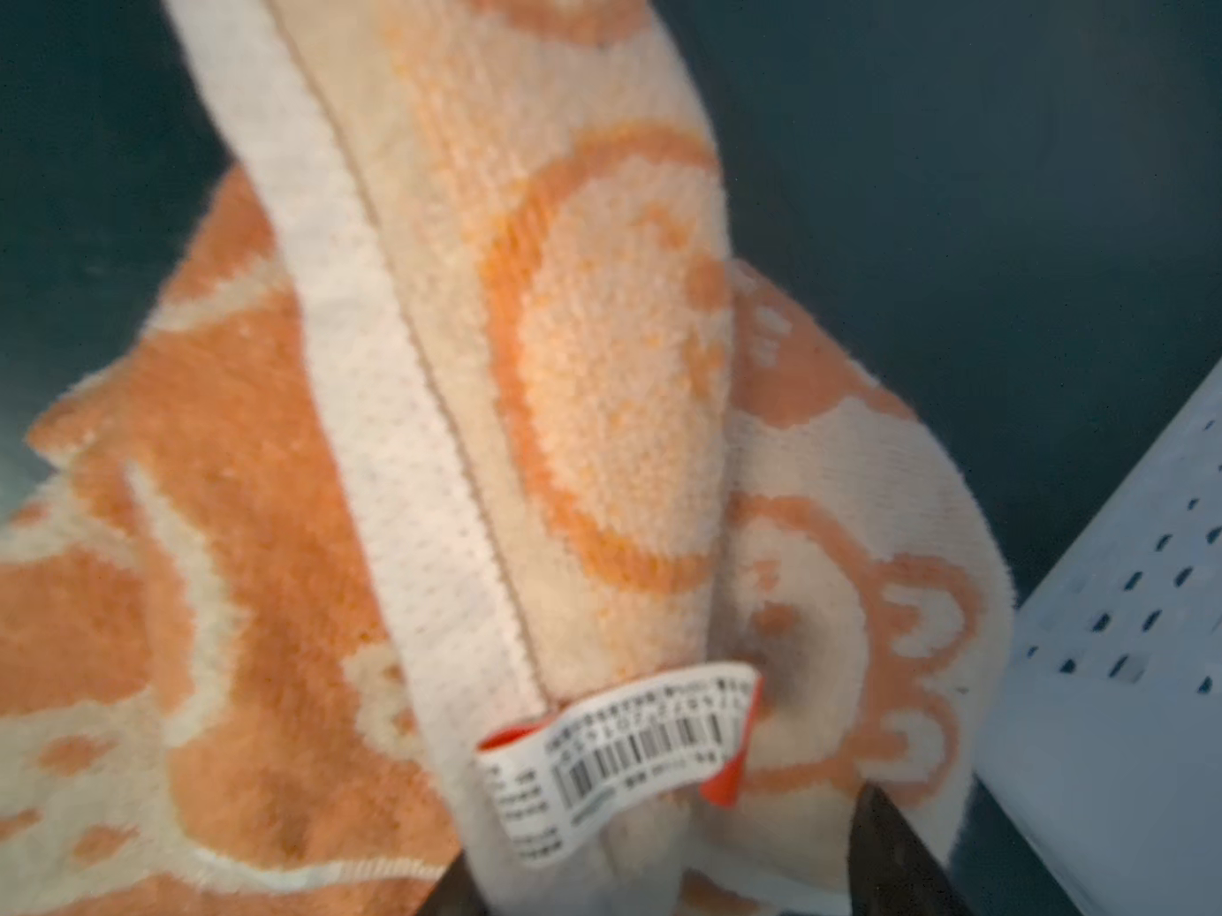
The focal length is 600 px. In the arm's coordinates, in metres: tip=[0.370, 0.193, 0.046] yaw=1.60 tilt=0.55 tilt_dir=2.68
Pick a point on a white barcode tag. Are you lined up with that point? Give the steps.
White barcode tag: pixel (653, 734)
Spot straight below the gripper: (617, 757)
Offset right in the image ≈ -0.007 m (as if seen from straight overhead; perspective puts the point's pixel right of the landing spot)
Offset up in the image ≈ 0.023 m
Image right, in the arm's axes = (cos(yaw), sin(yaw)) = (cos(1.60), sin(1.60)) = (-0.029, 1.000)
Image up, in the arm's axes = (-sin(yaw), cos(yaw)) = (-1.000, -0.029)
Move = offset right × image right + offset up × image up = -0.007 × (-0.029, 1.000) + 0.023 × (-1.000, -0.029) = (-0.023, -0.008) m
Target = tip + move = (0.370, 0.193) + (-0.023, -0.008) = (0.347, 0.185) m
Distance to move = √((-0.023)² + (-0.008)²) = 0.024 m
Lined up (within 0.02 m)? 0.024 ≥ 0.02, so no
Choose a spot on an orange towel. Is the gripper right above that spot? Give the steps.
Orange towel: pixel (470, 461)
Spot straight below the gripper: (617, 757)
Offset right in the image ≈ -0.028 m
Offset up in the image ≈ 0.054 m
Image right, in the arm's axes = (cos(yaw), sin(yaw)) = (cos(1.60), sin(1.60)) = (-0.029, 1.000)
Image up, in the arm's axes = (-sin(yaw), cos(yaw)) = (-1.000, -0.029)
Move = offset right × image right + offset up × image up = -0.028 × (-0.029, 1.000) + 0.054 × (-1.000, -0.029) = (-0.053, -0.030) m
Target = tip + move = (0.370, 0.193) + (-0.053, -0.030) = (0.317, 0.163) m
Distance to move = √((-0.053)² + (-0.030)²) = 0.061 m
Lined up (within 0.02 m)? 0.061 ≥ 0.02, so no
